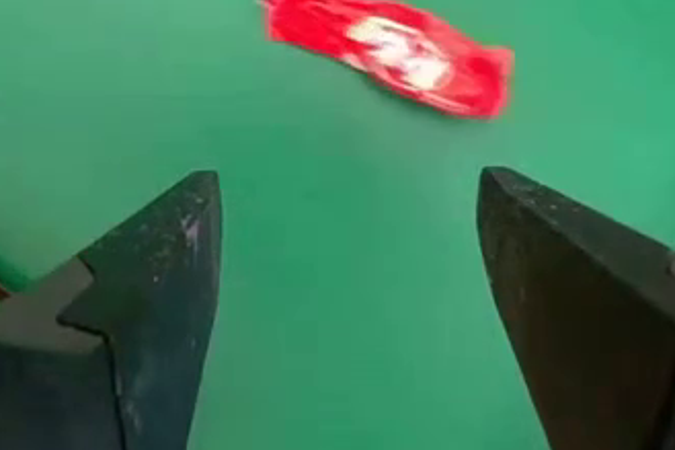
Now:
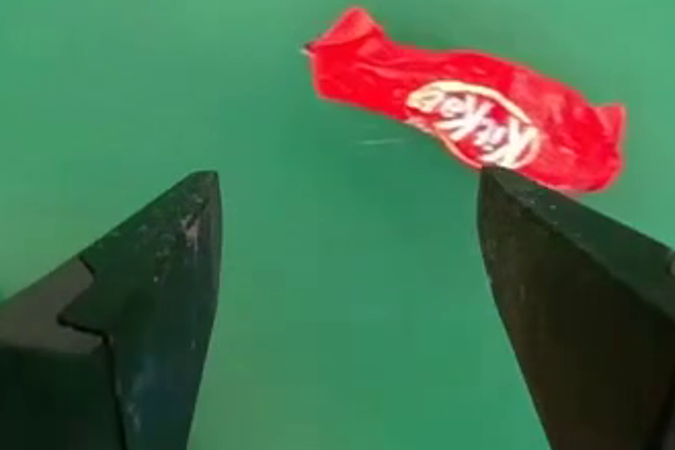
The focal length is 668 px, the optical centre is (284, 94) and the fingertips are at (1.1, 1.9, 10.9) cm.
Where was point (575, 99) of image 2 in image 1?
[474, 43]
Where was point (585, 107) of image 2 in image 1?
[482, 50]
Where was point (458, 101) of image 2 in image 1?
[387, 34]
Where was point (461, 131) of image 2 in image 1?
[390, 57]
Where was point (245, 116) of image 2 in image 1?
[207, 53]
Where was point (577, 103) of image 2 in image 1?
[476, 46]
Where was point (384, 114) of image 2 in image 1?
[327, 48]
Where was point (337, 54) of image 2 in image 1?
out of view
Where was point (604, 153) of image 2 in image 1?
[497, 84]
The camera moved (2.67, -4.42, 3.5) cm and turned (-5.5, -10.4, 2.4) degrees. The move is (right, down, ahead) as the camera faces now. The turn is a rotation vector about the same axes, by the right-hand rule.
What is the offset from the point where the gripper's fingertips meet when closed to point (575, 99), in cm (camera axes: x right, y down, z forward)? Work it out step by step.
In image 1: (474, 43)
Lens distortion: small
Without the rotation = (474, 43) rotated by (5.5, 10.4, -2.4) degrees = (613, -40)
Parallax in y = -40 - 99 = -139 px
Pixels from centre = -40 - 94 = -134 px
Depth = (focal length * move down - pixels from centre * move ahead) / parallax = (668 * (-4.42) - (-134) * 3.5) / (-139) = (-2952.56 - (-469)) / (-139) = -2483.56 / (-139) = 17.9 cm
Right of the camera = (x - centre x) * depth / focal length = (575 - 284) * 17.9 / 668 = 7.8 cm
Down from the camera = (y - centre y) * depth / focal length = (99 - 94) * 17.9 / 668 = 0.1 cm
Offset = (right, down, depth) - fingertips = (7.8, 0.1, 17.9) - (1.1, 1.9, 10.9) = (6.7, -1.8, 7.0) cm
Would closing now pinch that exact spot? no
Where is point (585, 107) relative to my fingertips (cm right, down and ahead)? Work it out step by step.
In image 1: (482, 50)
Lens distortion: small
Without the rotation = (482, 50) rotated by (5.5, 10.4, -2.4) degrees = (623, -33)
Parallax in y = -33 - 107 = -140 px
Pixels from centre = -33 - 94 = -127 px
Depth = (focal length * move down - pixels from centre * move ahead) / parallax = (668 * (-4.42) - (-127) * 3.5) / (-140) = (-2952.56 - (-444.5)) / (-140) = -2508.06 / (-140) = 17.9 cm
Right of the camera = (x - centre x) * depth / focal length = (585 - 284) * 17.9 / 668 = 8.1 cm
Down from the camera = (y - centre y) * depth / focal length = (107 - 94) * 17.9 / 668 = 0.3 cm
Offset = (right, down, depth) - fingertips = (8.1, 0.3, 17.9) - (1.1, 1.9, 10.9) = (7.0, -1.6, 7.0) cm
Would closing now pinch that exact spot? no
